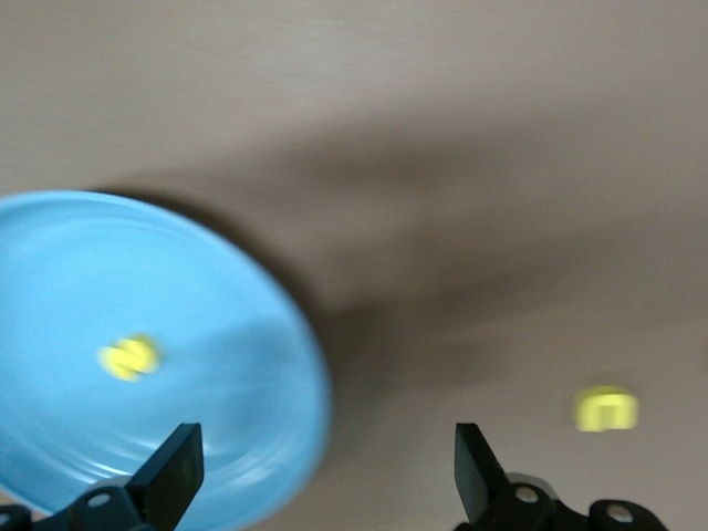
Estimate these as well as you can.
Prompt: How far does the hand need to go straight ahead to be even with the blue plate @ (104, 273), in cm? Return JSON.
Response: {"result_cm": 4.1}

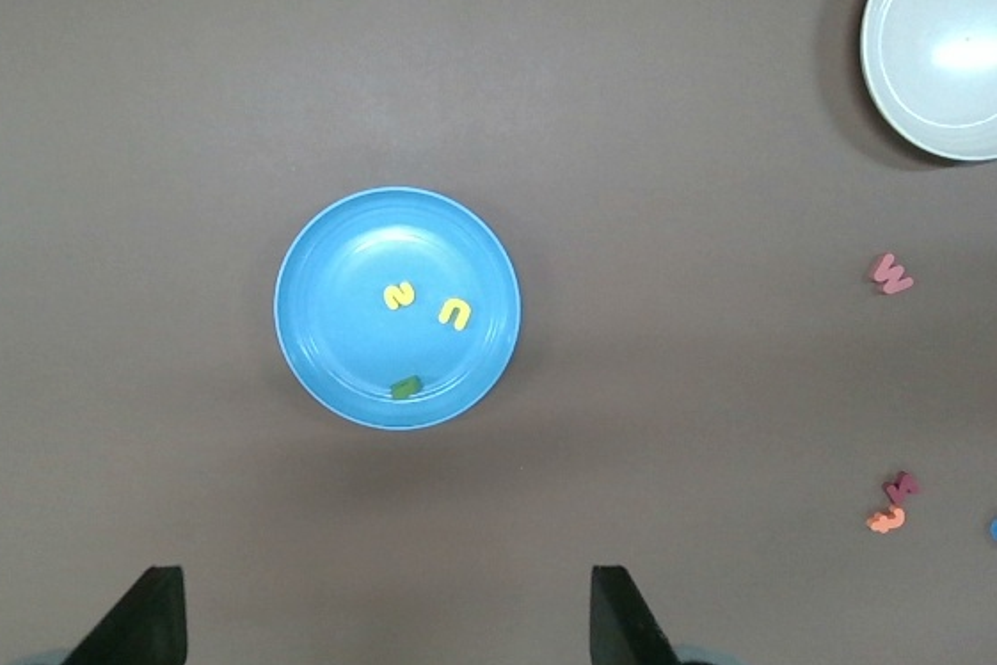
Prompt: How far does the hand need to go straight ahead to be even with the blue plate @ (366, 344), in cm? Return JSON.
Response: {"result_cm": 41.3}

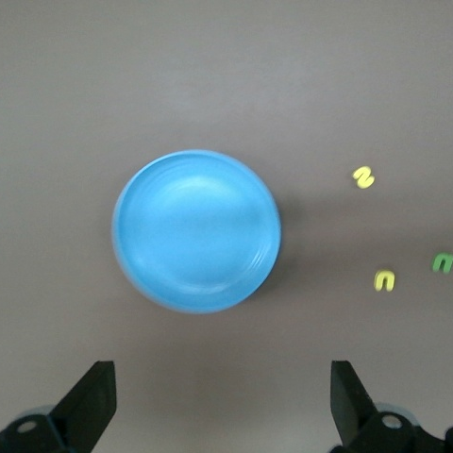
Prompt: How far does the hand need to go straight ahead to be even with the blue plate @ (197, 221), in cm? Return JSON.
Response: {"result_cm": 29.0}

